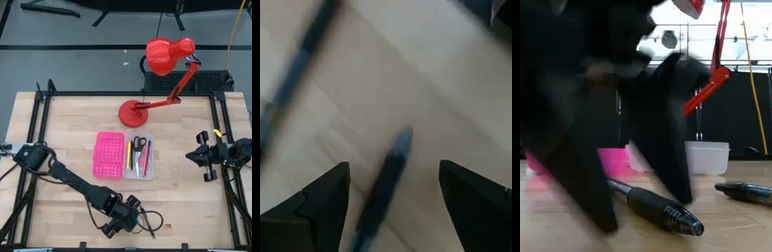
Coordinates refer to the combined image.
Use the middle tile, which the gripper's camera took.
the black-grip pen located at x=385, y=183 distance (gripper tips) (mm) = 9
